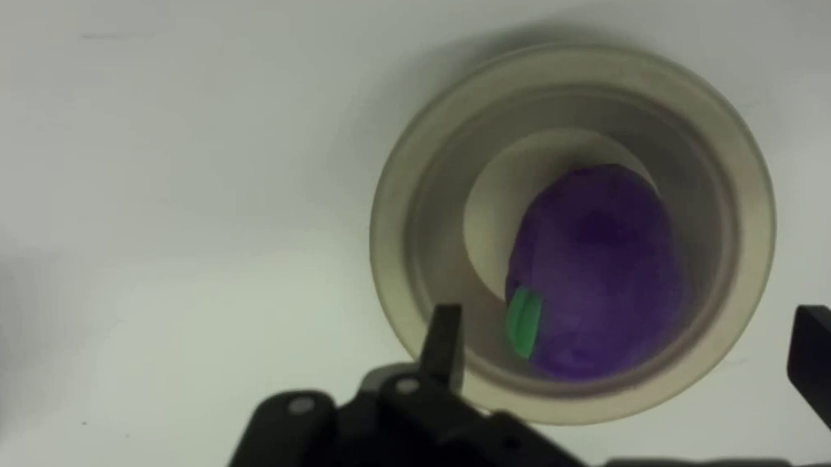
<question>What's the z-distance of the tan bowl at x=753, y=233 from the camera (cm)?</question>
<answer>24.2 centimeters</answer>
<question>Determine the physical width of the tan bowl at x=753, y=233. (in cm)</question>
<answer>16.0 centimeters</answer>
